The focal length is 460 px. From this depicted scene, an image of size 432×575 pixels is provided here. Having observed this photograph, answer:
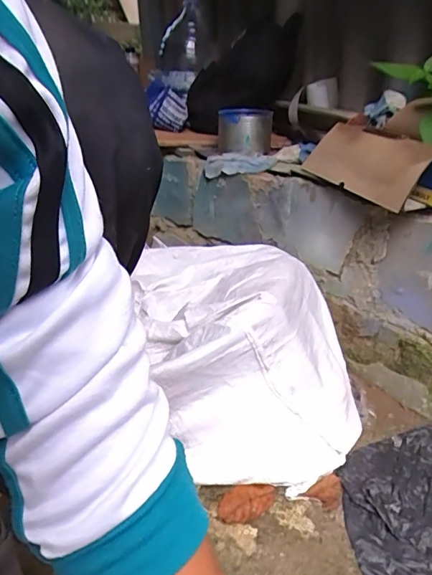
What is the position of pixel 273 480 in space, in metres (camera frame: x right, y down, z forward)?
(0.090, 0.301, 0.713)

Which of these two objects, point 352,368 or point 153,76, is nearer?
point 352,368

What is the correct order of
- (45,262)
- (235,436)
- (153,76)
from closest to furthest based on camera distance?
(45,262)
(235,436)
(153,76)

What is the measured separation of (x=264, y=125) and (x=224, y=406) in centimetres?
82.1

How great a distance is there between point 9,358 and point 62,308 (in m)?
0.03

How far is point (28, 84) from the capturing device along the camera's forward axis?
0.16m

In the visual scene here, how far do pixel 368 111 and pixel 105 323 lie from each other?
110.2 centimetres

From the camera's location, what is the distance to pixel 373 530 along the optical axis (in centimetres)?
65.9

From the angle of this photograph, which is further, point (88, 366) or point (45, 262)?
point (88, 366)

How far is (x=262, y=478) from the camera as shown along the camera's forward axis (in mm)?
711

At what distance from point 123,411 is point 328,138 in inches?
37.68

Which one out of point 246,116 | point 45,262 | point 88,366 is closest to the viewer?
point 45,262

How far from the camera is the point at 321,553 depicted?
629 mm

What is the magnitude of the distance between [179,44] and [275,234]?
1.00 metres

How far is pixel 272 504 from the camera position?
694 millimetres

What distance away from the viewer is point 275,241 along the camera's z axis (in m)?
1.11

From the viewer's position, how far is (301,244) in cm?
107.4

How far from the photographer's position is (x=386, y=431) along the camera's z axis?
33.00 inches

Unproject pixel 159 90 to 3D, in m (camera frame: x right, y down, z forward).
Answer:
(-0.213, -0.744, 1.731)

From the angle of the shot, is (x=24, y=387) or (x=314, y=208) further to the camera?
(x=314, y=208)

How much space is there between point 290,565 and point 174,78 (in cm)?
159.2

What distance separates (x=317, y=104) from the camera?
1.45m

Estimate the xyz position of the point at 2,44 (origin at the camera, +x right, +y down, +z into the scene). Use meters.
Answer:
(-0.072, -0.082, 0.155)
